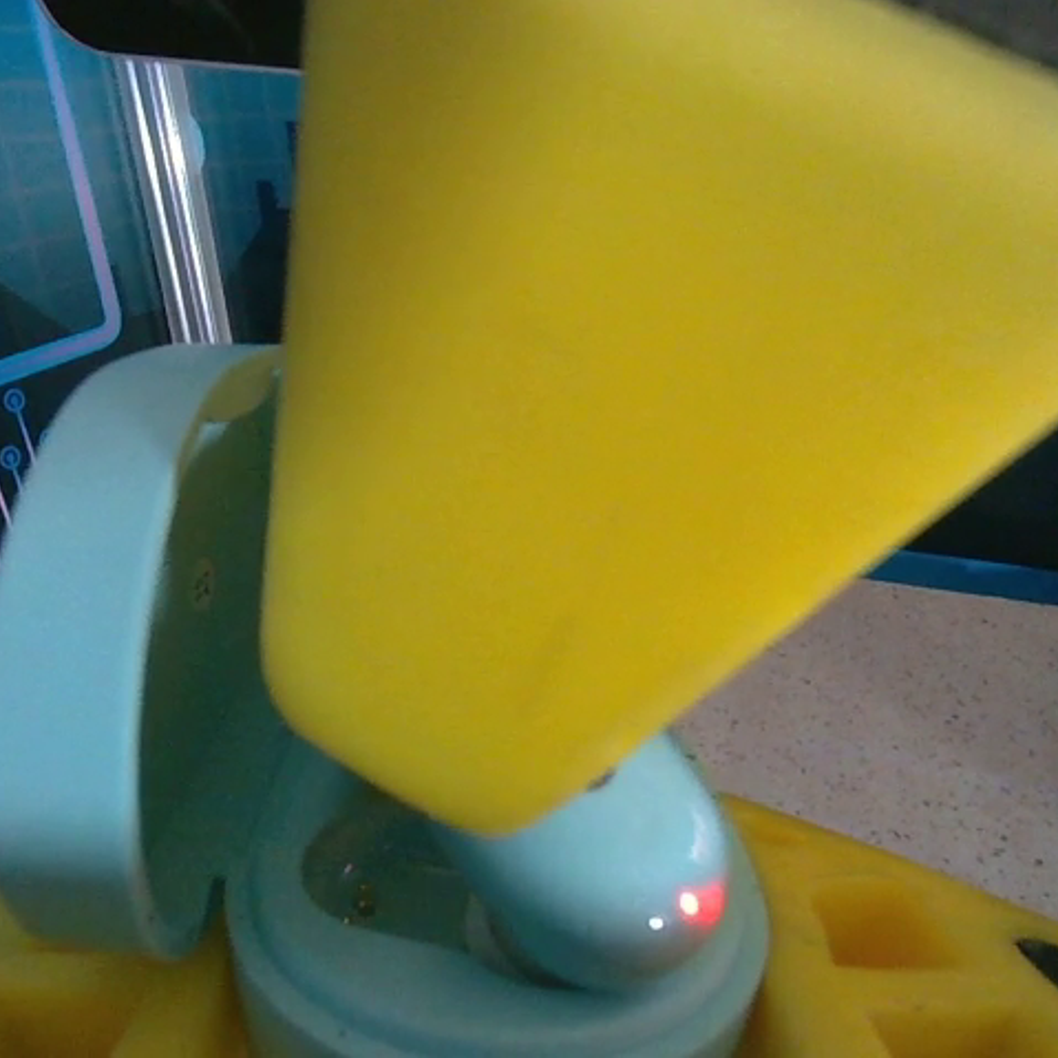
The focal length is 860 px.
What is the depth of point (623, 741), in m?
0.036
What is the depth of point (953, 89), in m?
0.026
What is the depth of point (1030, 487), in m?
0.574
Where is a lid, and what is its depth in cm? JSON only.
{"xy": [131, 732], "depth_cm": 4.1}
